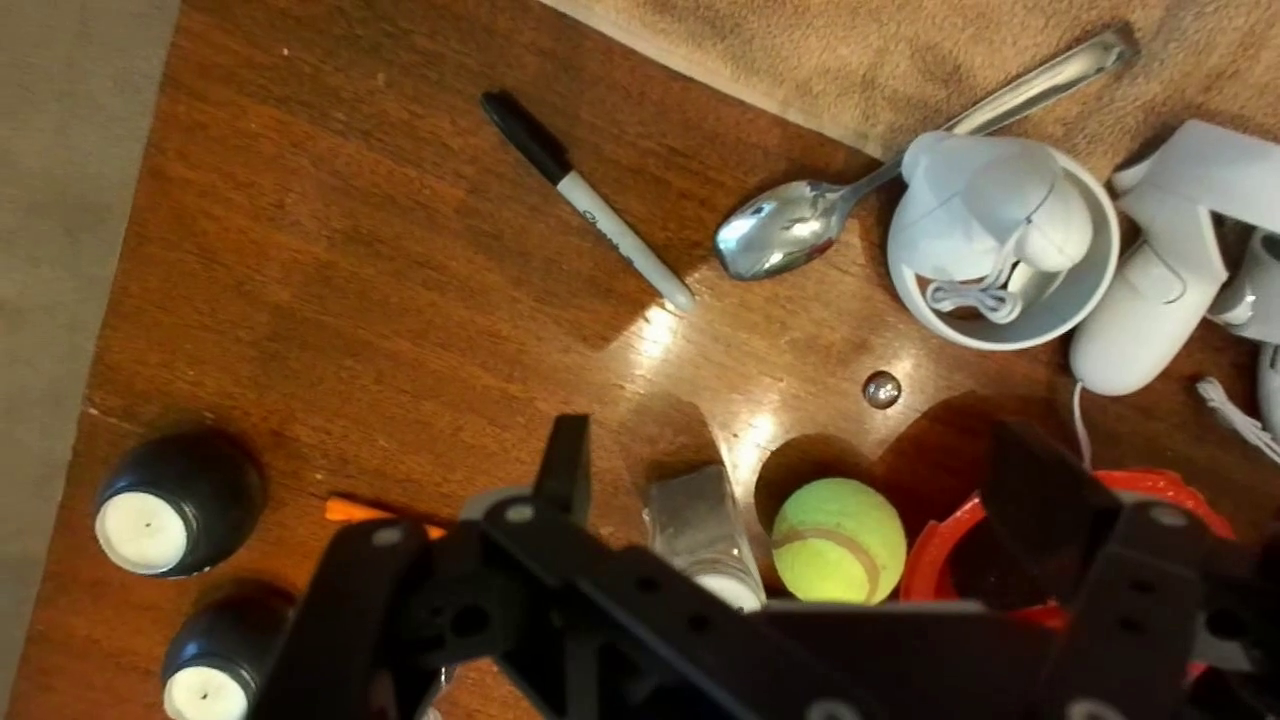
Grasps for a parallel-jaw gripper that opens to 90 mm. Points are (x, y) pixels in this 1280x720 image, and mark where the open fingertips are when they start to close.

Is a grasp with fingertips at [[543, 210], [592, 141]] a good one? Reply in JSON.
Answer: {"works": true}

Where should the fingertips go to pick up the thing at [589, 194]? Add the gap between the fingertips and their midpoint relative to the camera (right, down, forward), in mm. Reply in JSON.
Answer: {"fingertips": [[566, 229], [617, 179]], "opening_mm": 34, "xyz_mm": [-25, -75, 347]}

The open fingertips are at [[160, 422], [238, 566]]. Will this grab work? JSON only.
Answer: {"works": true}

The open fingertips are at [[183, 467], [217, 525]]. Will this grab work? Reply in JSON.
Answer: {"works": false, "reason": "too_narrow"}

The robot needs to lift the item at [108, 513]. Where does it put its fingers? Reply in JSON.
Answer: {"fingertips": [[121, 428], [249, 567]]}

